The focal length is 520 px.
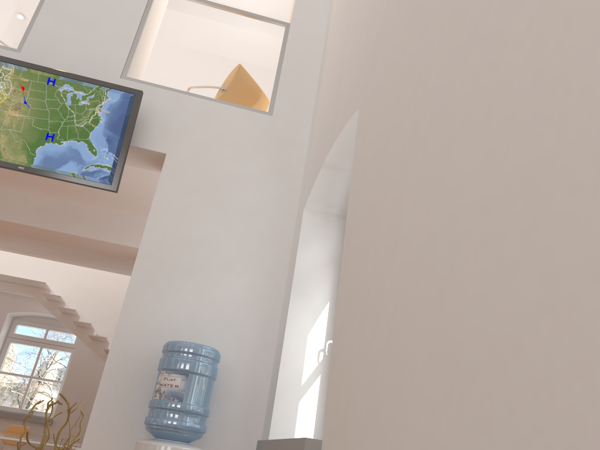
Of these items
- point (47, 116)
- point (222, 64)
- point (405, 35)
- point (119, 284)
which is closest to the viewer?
point (405, 35)

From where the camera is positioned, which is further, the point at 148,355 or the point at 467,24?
the point at 148,355

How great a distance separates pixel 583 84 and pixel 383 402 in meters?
0.99

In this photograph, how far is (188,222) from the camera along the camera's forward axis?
3979 mm

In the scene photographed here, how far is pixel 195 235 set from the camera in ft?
13.0

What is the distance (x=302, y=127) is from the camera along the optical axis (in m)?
4.55

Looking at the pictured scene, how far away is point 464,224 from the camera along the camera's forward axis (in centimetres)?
123

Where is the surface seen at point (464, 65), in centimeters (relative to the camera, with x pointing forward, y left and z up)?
(145, -46, 45)

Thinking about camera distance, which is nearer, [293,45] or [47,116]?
[47,116]

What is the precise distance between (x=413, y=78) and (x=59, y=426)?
9.20 m

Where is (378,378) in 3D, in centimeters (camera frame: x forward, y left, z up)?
(157, -24, -47)

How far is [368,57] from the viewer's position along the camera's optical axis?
9.04 ft

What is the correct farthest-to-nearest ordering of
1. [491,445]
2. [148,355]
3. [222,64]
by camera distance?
1. [222,64]
2. [148,355]
3. [491,445]

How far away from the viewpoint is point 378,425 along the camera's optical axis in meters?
1.50

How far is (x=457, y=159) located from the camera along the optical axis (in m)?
1.35

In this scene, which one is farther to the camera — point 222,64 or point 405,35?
point 222,64

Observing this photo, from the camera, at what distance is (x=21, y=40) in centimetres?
429

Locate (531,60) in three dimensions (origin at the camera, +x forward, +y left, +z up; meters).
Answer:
(1.10, -0.49, 0.35)

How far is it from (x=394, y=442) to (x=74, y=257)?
26.2ft

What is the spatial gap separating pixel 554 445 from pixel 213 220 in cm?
344

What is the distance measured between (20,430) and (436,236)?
9.06 meters

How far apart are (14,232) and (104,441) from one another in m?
4.07

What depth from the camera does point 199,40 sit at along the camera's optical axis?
4692mm
